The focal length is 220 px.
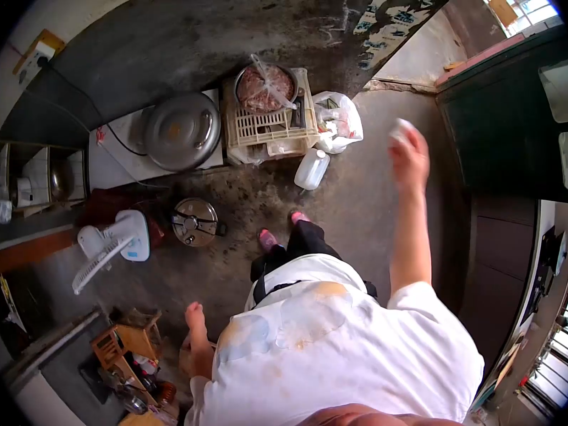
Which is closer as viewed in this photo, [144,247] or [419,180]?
[419,180]

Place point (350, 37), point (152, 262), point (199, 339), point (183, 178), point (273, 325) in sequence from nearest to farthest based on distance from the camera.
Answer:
1. point (273, 325)
2. point (199, 339)
3. point (350, 37)
4. point (183, 178)
5. point (152, 262)

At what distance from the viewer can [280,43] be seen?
55.9cm

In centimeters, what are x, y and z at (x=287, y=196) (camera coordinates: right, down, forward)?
(2.3, -9.7, 128.4)

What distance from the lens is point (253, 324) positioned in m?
0.29

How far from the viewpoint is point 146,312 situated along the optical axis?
4.230ft

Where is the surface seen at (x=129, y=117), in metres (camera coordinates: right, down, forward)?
(-0.667, -0.412, 0.695)

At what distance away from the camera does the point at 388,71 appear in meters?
1.15

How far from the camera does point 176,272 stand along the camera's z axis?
4.246ft

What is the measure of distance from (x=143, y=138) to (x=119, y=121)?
23.5 cm

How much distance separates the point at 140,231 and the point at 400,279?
3.629 ft

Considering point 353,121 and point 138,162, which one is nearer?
point 138,162

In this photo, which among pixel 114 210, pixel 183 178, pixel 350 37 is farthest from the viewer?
pixel 183 178

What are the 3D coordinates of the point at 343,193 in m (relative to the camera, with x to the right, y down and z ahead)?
(0.364, -0.122, 1.308)

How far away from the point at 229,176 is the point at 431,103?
5.110 feet

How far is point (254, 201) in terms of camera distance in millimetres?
1311

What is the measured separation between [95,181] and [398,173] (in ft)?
3.85

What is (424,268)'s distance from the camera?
0.35m

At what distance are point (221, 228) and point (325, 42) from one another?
3.208ft

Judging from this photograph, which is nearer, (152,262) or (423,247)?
(423,247)

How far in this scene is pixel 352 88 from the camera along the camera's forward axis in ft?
3.19

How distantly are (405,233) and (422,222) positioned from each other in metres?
0.04

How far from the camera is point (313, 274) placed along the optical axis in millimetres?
453
